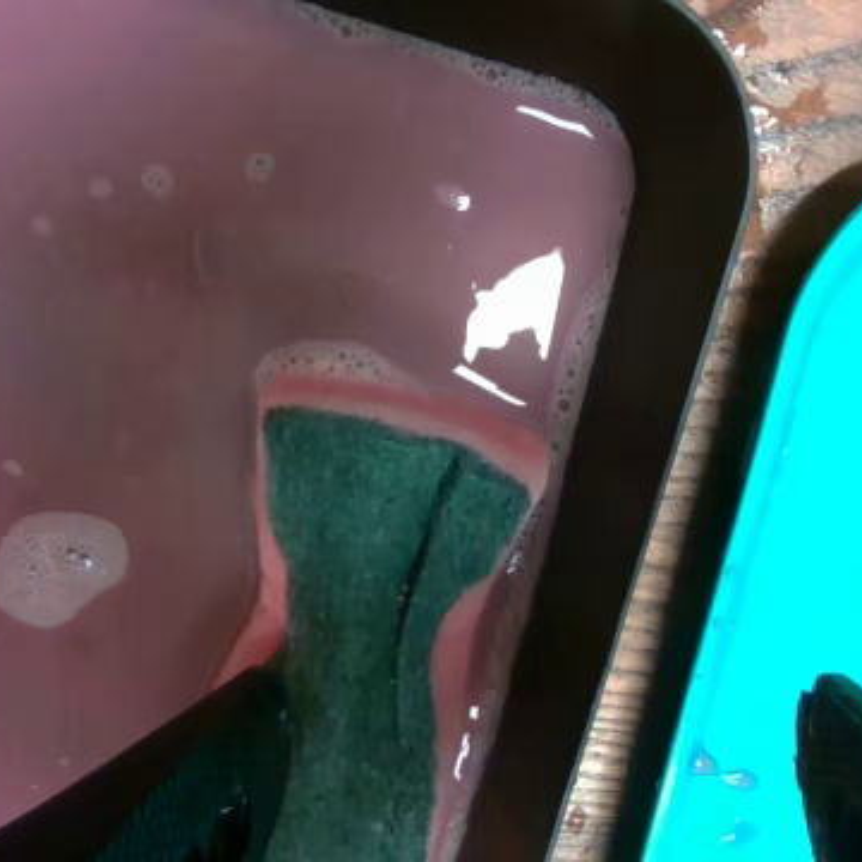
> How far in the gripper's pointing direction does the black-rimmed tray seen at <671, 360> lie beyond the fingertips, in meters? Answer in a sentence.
Looking down the gripper's axis, the fingertips are behind the black-rimmed tray seen at <671, 360> by 0.051m.
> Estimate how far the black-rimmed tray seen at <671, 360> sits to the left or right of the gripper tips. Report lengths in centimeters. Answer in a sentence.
Taken left-right from the claw, the black-rimmed tray seen at <671, 360> is located 2.2cm to the right.
